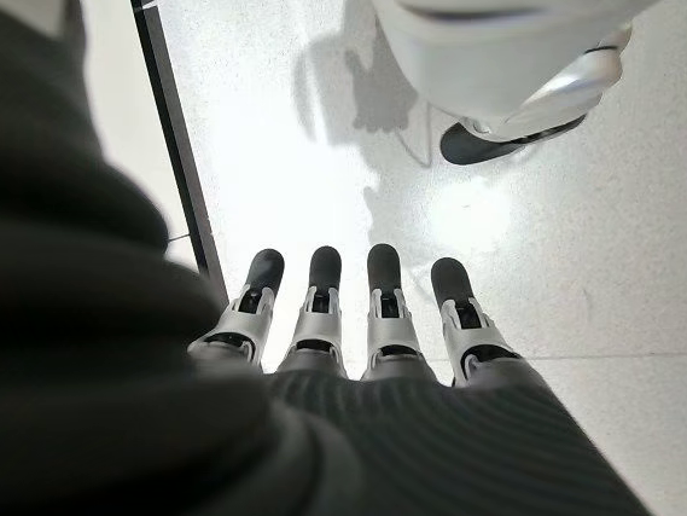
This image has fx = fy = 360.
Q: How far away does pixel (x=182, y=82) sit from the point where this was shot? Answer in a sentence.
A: The depth of pixel (x=182, y=82) is 23.8 in.
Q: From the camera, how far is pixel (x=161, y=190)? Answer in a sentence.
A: From the viewpoint of this photo, pixel (x=161, y=190) is 20.9 in away.
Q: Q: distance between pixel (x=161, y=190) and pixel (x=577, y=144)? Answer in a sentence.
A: The vector from pixel (x=161, y=190) to pixel (x=577, y=144) has a length of 23.4 in.
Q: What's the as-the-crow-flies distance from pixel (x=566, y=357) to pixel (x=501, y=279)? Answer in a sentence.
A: The real-world distance between pixel (x=566, y=357) and pixel (x=501, y=279) is approximately 6.1 in.
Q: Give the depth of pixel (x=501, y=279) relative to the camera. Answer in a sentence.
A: The distance from the camera to pixel (x=501, y=279) is 22.7 in.
